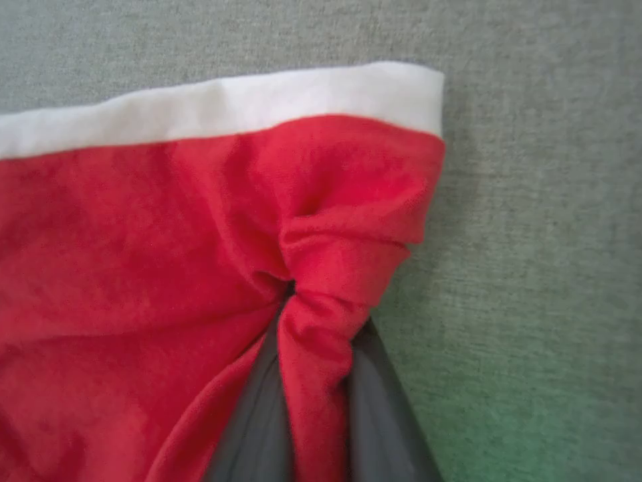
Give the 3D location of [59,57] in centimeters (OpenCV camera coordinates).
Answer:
(-12.7, -8.9, 16.3)

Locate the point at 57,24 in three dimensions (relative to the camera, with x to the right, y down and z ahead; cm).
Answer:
(-13.6, -11.2, 17.4)

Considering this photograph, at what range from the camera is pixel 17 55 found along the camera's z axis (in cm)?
17.9

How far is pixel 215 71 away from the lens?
0.415ft

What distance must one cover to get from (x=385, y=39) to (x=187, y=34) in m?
0.080

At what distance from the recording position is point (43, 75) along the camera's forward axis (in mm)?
164

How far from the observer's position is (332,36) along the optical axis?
0.116 metres

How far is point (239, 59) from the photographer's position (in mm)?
124

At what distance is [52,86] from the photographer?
159mm

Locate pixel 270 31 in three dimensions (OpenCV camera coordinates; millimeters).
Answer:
(-18, -75, 124)

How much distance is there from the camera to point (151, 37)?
0.144 metres

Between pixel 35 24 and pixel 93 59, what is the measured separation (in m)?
0.070

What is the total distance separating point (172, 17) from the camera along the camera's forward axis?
0.143 m

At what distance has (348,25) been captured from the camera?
0.115 meters
